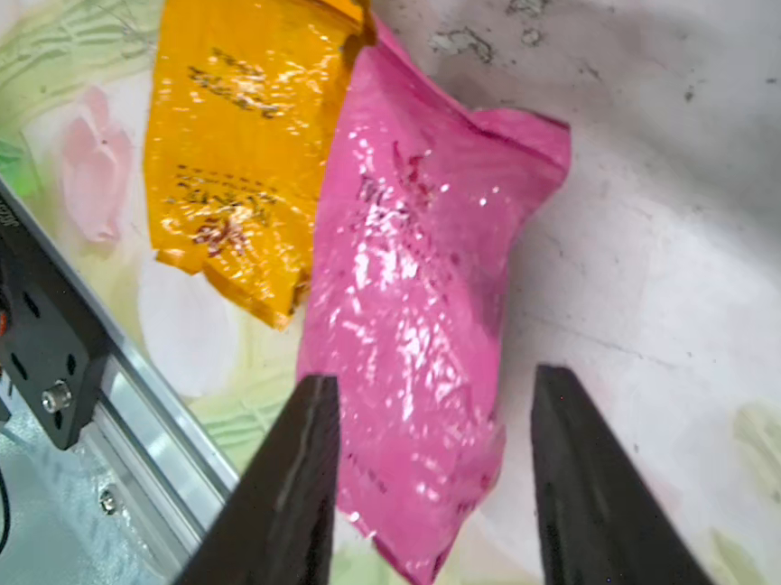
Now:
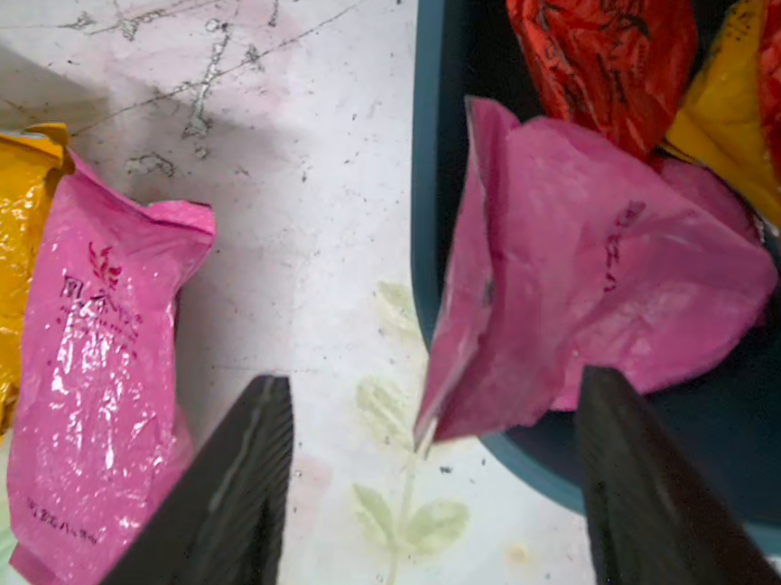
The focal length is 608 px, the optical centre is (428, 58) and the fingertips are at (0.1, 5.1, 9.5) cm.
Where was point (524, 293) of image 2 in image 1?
out of view
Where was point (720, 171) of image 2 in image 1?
out of view
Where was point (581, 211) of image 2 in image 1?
out of view
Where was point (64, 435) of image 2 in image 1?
[355, 362]
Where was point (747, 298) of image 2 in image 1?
out of view
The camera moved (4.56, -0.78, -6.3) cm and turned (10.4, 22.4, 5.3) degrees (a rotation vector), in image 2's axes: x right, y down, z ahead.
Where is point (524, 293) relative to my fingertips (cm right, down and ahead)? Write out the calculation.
In image 1: out of view, so can't triangulate
Depth by eye ≈ 10.3 cm
Right of the camera ≈ 1.6 cm
Down from the camera ≈ 3.7 cm
Offset = (right, down, depth) - fingertips = (1.6, 3.7, 10.3) - (0.1, 5.1, 9.5) = (1.5, -1.4, 0.8) cm
If I closed now, would that point be between the fingertips? maybe
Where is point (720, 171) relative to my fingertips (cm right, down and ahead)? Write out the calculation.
In image 1: out of view, so can't triangulate
Depth by eye ≈ 14.9 cm
Right of the camera ≈ 7.2 cm
Down from the camera ≈ 2.6 cm
Offset = (right, down, depth) - fingertips = (7.2, 2.6, 14.9) - (0.1, 5.1, 9.5) = (7.1, -2.5, 5.4) cm
If I closed now, would that point be between the fingertips? no
